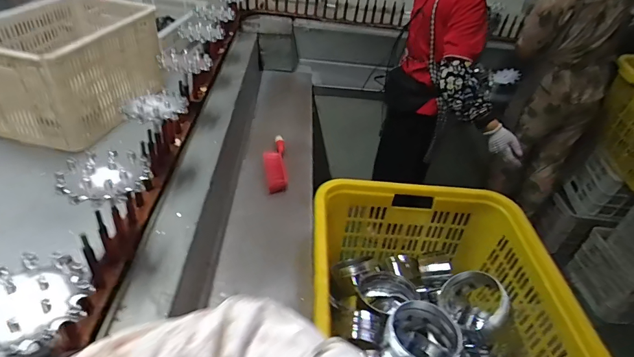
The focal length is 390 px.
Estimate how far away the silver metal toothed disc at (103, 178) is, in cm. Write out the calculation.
Edges: (55, 181), (152, 175)
True span ≈ 17.1 cm
Span in the image = √((152 − 55)² + (181 − 175)²) = 97 px
Depth = focal length × true span / span in the image = 390 × 17.1 / 97 = 68.8 cm
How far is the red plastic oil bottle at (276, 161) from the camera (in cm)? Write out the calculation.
Edges: (276, 135), (280, 192)
True span ≈ 18.9 cm
Span in the image = √((280 − 276)² + (192 − 135)²) = 57 px
Depth = focal length × true span / span in the image = 390 × 18.9 / 57 = 129.3 cm
